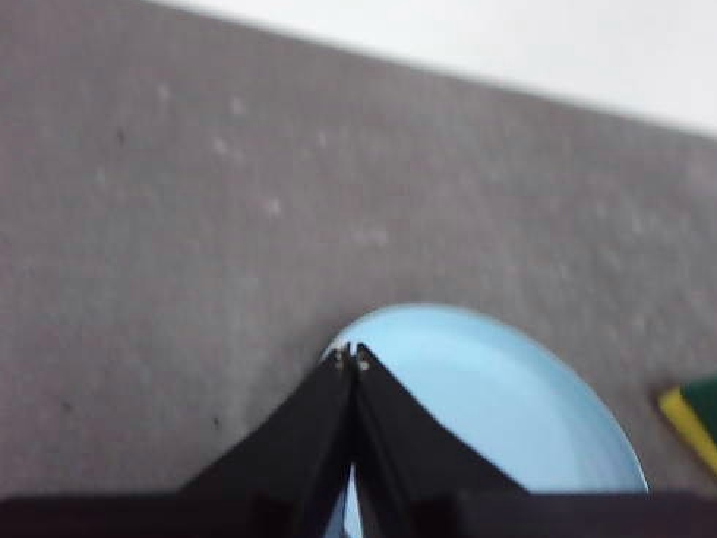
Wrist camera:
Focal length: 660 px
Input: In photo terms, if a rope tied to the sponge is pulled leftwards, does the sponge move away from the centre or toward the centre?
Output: Toward the centre.
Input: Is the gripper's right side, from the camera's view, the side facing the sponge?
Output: Yes.
